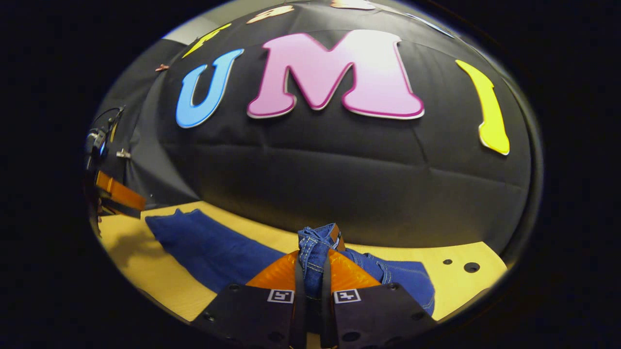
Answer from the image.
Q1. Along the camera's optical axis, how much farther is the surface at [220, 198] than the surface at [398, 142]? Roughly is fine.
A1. 226 mm

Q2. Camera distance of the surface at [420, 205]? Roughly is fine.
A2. 277 mm

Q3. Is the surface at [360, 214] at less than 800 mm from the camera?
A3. yes

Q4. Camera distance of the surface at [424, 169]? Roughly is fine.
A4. 254 mm

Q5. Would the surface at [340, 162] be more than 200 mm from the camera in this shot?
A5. yes

